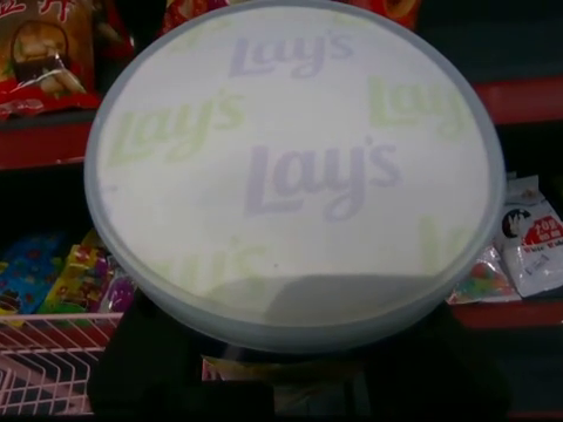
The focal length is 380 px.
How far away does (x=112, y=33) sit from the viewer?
499 millimetres

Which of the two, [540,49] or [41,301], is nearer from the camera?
[540,49]

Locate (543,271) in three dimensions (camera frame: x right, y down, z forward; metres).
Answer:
(0.444, 0.103, 0.690)

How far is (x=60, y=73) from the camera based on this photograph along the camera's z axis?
1.257ft

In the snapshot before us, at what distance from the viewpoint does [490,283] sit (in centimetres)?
68.3

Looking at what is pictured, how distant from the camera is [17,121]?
0.39 m

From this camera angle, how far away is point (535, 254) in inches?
27.64

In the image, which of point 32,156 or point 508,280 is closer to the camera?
point 32,156

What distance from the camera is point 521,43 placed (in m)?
0.43

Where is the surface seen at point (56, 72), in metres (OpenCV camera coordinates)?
(-0.236, -0.146, 0.383)

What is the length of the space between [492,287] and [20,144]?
0.73m

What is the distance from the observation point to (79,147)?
384 millimetres

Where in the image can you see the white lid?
(294, 176)

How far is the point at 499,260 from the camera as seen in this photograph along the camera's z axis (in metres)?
0.71

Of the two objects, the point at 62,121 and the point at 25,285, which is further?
the point at 25,285

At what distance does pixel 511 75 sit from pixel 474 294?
1.352ft

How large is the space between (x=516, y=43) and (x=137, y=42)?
463 millimetres

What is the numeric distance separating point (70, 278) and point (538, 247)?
33.87 inches
